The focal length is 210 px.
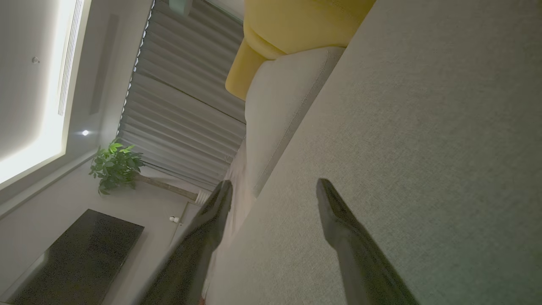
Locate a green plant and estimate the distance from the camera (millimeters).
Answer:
(112,167), 3176 millimeters

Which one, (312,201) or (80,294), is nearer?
(312,201)

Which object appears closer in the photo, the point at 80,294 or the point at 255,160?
the point at 255,160

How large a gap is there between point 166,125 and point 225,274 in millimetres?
3920

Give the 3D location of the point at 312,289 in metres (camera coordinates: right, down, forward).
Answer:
(0.042, 0.122, 0.209)

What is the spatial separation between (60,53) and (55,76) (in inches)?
10.93

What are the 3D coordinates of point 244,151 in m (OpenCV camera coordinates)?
(-0.448, -0.302, 3.434)

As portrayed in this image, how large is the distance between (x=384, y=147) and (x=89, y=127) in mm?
4408

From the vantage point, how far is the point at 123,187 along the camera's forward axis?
3400 mm

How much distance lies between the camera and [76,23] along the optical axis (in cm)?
214.6

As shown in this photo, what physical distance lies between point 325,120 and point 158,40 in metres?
3.93

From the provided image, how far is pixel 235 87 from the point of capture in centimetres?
280.7

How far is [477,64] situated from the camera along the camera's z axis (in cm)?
14.7

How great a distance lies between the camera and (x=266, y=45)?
5.148 feet

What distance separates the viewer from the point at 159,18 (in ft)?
10.09

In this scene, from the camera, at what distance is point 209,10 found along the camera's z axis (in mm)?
3115

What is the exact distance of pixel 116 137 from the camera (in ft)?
12.36

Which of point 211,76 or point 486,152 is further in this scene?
point 211,76
